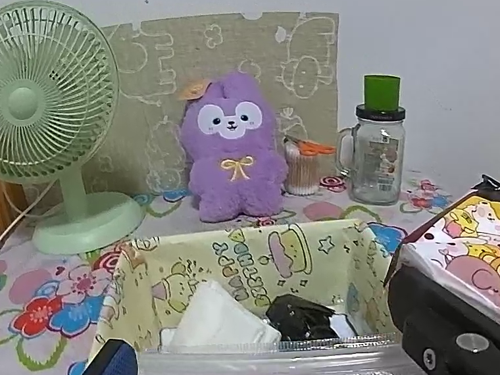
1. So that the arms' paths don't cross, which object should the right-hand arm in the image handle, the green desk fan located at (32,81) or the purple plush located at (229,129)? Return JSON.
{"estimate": "the purple plush"}
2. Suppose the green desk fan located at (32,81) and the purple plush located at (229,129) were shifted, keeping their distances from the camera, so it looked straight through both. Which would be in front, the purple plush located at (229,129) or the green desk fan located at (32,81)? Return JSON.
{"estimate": "the green desk fan"}
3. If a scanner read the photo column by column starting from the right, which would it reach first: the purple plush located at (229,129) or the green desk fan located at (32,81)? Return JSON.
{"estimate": "the purple plush"}
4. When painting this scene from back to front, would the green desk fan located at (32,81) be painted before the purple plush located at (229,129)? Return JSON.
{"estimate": "no"}
